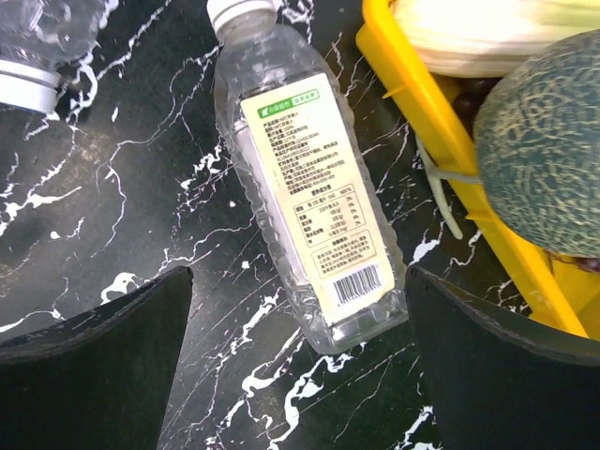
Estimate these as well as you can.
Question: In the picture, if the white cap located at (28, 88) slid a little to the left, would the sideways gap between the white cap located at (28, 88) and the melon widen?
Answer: yes

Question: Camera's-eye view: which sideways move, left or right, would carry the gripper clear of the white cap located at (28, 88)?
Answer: right

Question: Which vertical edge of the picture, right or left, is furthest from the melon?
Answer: left

